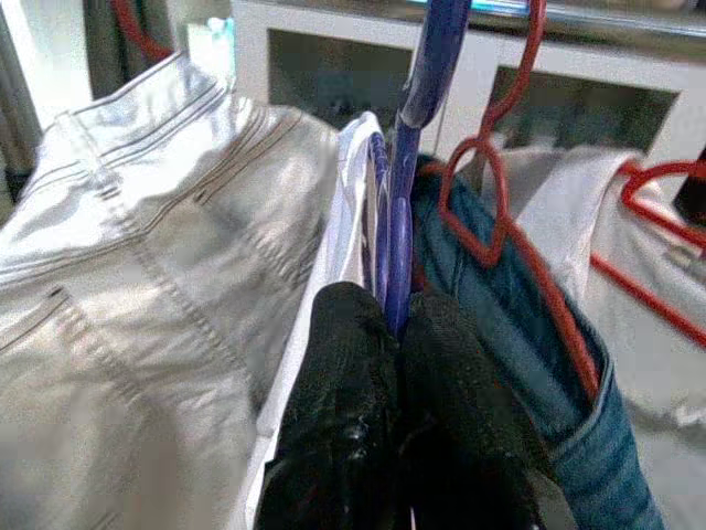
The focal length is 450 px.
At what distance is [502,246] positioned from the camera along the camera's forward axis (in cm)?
24.8

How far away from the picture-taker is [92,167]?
10.46 inches

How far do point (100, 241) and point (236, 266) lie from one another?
0.316ft

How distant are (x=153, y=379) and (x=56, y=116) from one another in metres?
0.176

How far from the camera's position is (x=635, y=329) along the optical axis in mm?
265

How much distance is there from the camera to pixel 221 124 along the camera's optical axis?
0.301 metres

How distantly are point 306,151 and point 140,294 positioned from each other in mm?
168

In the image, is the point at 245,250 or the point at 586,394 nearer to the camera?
the point at 586,394

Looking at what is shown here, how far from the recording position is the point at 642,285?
26.6 cm

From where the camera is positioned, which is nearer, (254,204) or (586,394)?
(586,394)

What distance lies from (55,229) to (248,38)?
1.923ft

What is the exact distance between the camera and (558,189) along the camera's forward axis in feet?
0.898

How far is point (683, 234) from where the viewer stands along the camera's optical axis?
0.810ft

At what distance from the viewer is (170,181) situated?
0.934 ft

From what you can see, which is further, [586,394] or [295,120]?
[295,120]

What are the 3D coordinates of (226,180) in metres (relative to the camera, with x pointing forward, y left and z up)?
(0.324, 0.092, 0.058)

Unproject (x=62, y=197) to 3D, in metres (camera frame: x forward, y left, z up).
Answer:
(0.261, 0.171, 0.037)

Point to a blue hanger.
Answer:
(397,232)

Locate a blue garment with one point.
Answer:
[519, 297]
